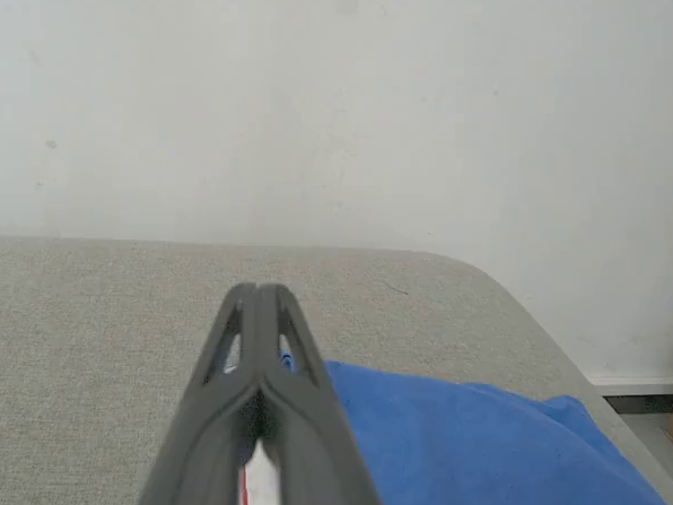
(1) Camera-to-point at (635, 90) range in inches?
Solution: about 25.7 inches
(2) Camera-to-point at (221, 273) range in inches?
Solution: about 17.7 inches
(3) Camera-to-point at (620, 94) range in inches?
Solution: about 25.7 inches
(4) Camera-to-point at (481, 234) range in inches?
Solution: about 28.3 inches
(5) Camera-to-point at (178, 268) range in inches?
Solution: about 17.5 inches
